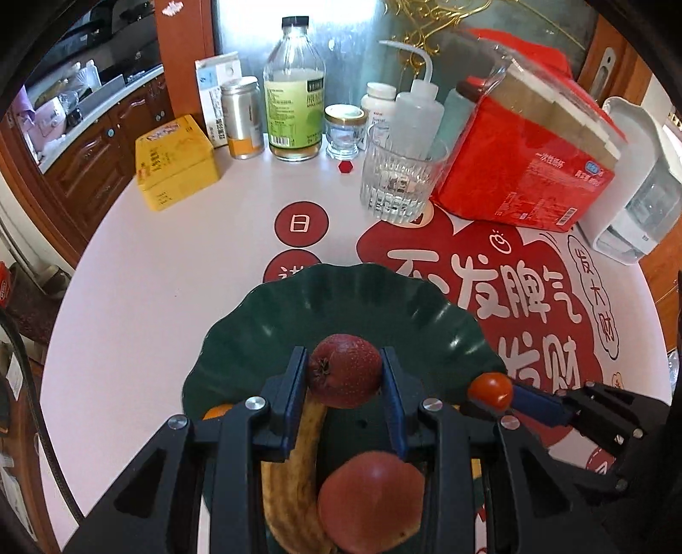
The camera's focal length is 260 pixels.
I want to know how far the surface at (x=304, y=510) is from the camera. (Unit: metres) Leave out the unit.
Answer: 0.111
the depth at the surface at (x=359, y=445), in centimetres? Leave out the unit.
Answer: 15.9
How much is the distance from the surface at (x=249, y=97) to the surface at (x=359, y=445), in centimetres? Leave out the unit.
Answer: 37.7
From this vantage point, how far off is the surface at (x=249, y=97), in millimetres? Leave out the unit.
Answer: 246
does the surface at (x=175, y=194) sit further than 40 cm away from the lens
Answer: No
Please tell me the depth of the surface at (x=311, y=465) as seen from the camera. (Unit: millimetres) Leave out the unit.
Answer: 130
